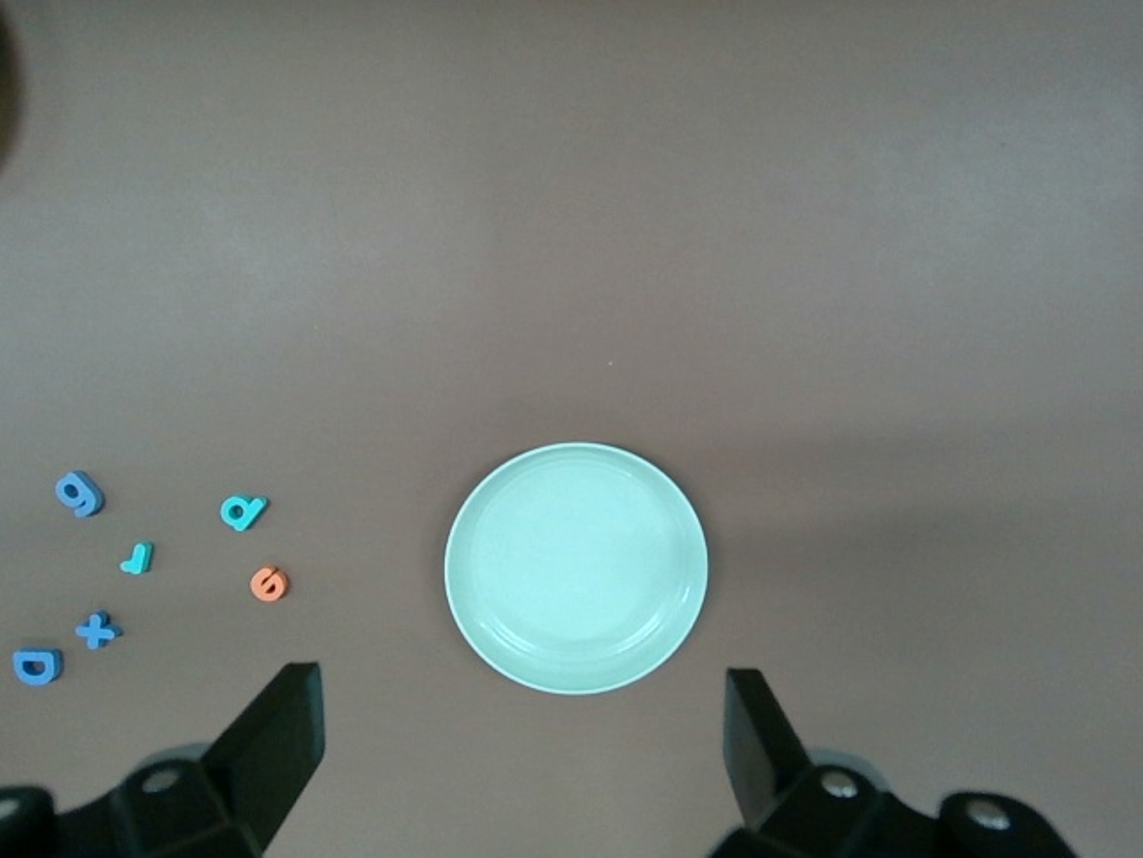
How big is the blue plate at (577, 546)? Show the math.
Real size ~ 19.9 cm
Edge pixels: (445, 568), (706, 568)
Size in the image = 706 - 445 = 261 px
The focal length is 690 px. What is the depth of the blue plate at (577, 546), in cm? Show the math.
Distance from the camera = focal length * real size / size in the image = 690 * 19.9 / 261 = 52.6 cm
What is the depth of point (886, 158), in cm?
49.4
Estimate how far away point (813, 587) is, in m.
0.547
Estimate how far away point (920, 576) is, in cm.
54.7
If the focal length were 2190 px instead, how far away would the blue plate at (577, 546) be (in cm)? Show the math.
Distance from the camera = focal length * real size / size in the image = 2190 * 19.9 / 261 = 167.0 cm
